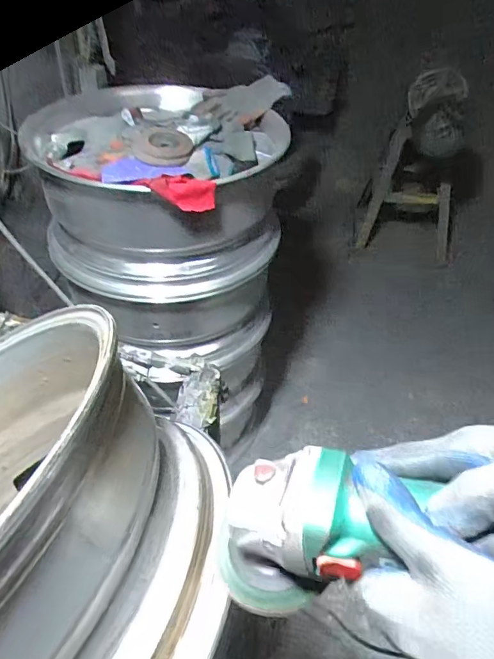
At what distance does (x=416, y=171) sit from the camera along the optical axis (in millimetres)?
1942

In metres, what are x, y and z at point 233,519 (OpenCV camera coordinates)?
(-0.010, 0.133, 0.336)

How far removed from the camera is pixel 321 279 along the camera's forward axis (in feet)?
6.586

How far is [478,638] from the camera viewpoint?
234 millimetres

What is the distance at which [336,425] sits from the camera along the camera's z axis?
1408mm

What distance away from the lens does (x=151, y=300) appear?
2.892 feet

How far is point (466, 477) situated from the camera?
0.272m

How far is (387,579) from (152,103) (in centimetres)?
100.9

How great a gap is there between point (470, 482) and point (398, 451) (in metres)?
0.065

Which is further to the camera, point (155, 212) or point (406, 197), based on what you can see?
point (406, 197)

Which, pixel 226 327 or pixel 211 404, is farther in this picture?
pixel 226 327

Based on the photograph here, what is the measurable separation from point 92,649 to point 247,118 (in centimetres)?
89.2

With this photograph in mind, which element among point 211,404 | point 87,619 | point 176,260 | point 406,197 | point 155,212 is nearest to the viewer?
point 87,619

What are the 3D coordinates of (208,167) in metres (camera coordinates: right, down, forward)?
(-0.063, -0.270, 0.794)

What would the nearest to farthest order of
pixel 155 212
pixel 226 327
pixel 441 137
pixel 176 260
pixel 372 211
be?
pixel 155 212 → pixel 176 260 → pixel 226 327 → pixel 441 137 → pixel 372 211

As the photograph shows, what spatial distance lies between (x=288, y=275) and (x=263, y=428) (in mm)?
732

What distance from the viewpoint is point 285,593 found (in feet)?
1.118

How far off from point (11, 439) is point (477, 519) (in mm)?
518

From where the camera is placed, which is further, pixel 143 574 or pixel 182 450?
pixel 182 450

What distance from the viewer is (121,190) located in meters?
0.731

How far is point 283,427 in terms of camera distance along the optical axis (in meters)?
1.375

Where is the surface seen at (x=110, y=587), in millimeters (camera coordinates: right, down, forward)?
(-93, 176, 326)

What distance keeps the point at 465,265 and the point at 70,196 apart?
1.534m
